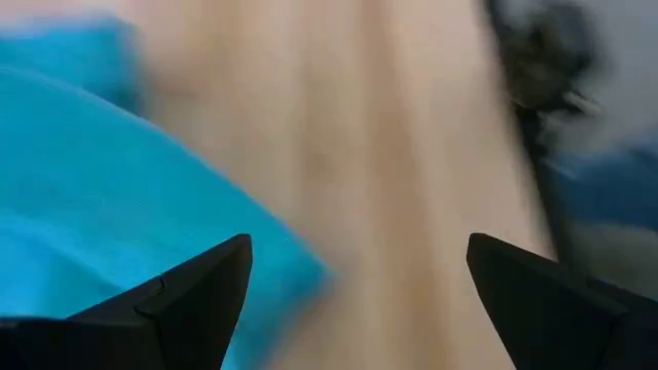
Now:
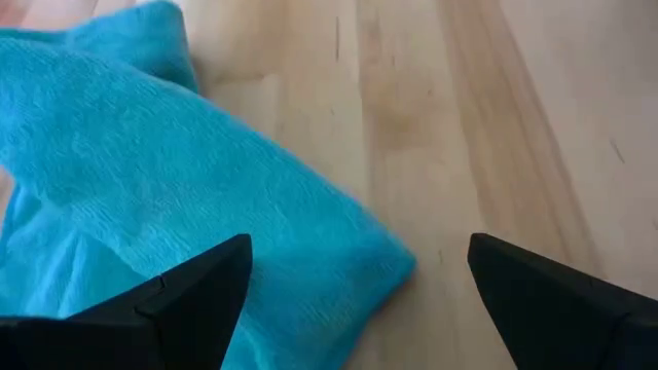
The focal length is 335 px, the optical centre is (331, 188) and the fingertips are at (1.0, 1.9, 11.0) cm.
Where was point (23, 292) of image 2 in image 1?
out of view
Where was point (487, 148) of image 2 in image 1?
[384, 191]
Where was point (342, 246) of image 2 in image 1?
[281, 262]
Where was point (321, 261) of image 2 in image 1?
[265, 278]
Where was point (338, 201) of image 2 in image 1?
[276, 224]
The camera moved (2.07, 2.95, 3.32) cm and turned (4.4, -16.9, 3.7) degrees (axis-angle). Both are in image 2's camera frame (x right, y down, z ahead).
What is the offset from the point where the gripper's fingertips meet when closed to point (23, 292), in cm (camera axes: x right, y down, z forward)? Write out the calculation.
In image 1: out of view, so can't triangulate
Estimated depth ≈ 16.8 cm
Right of the camera ≈ -15.7 cm
Down from the camera ≈ 5.3 cm
Offset = (right, down, depth) − fingertips = (-15.7, 5.3, 16.8) − (1.0, 1.9, 11.0) = (-16.7, 3.4, 5.8) cm
Would the fingertips close on that exact spot? no
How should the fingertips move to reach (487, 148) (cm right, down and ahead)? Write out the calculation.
In image 1: (384, 191)
Lens distortion: small
Without the rotation = (384, 191) rotated by (-4.4, 16.9, -3.7) degrees = (495, 211)
Parallax in y = 211 − 148 = 63 px
Pixels from centre = 211 − 188 = 23 px
Depth = (focal length × move down − pixels from centre × move ahead) / parallax = (335 × 2.95 − 23 × 3.32) / 63 = (988.25 − 76.36) / 63 = 911.89 / 63 = 14.5 cm
Right of the camera = (x − centre x) × depth / focal length = (487 − 331) × 14.5 / 335 = 6.8 cm
Down from the camera = (y − centre y) × depth / focal length = (148 − 188) × 14.5 / 335 = -1.7 cm
Offset = (right, down, depth) − fingertips = (6.8, -1.7, 14.5) − (1.0, 1.9, 11.0) = (5.8, -3.6, 3.5) cm
Would the fingertips close on that exact spot? no
